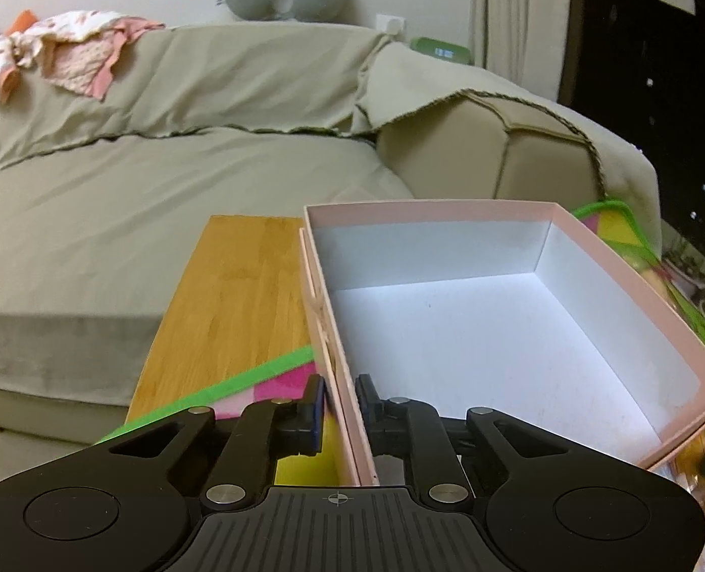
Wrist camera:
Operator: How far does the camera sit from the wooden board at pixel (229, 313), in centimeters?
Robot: ~24.5cm.
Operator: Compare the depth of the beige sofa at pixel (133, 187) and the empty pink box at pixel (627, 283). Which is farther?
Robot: The beige sofa.
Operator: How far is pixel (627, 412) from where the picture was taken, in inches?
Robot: ~6.9in.
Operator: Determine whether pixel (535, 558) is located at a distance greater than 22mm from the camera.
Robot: Yep.
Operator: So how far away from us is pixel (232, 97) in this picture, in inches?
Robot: ~30.2in.
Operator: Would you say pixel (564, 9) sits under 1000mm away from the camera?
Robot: Yep.
